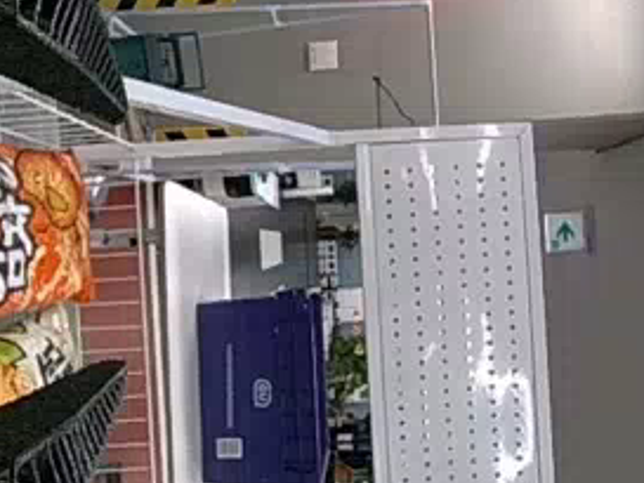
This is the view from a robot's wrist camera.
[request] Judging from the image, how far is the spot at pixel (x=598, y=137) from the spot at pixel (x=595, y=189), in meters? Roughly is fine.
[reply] 0.5 meters.
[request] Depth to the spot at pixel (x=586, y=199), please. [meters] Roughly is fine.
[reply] 3.0 meters.
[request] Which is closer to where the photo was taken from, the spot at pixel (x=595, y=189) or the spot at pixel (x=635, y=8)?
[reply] The spot at pixel (x=635, y=8).
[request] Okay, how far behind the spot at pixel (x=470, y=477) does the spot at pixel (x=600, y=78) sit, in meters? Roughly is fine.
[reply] 1.6 meters.
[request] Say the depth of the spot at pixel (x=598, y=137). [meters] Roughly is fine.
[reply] 2.5 meters.
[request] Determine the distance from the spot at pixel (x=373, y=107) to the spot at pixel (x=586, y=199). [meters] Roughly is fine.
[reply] 1.6 meters.
